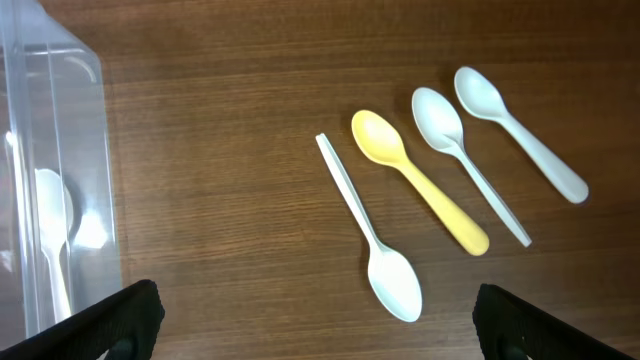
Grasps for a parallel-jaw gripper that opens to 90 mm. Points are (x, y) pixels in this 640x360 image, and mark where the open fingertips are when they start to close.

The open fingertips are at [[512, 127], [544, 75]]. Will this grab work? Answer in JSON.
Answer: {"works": false, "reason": "finger_hits_object"}

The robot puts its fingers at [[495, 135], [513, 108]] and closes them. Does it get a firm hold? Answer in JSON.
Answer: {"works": true}

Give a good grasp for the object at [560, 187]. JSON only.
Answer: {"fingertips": [[505, 151], [528, 121]]}

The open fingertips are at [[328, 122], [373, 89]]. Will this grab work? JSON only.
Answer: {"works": false, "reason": "slips"}

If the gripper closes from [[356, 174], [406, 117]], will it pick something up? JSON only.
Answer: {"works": false, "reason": "blocked"}

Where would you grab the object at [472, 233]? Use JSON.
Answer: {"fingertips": [[404, 198], [433, 169]]}

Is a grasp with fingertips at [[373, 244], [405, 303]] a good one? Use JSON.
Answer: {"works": false, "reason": "too_narrow"}

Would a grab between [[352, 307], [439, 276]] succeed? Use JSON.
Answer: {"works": true}

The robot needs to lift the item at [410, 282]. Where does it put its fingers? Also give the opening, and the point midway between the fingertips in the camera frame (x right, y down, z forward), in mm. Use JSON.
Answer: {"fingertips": [[359, 288], [419, 260]], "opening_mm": 56, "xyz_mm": [61, 79, 270]}

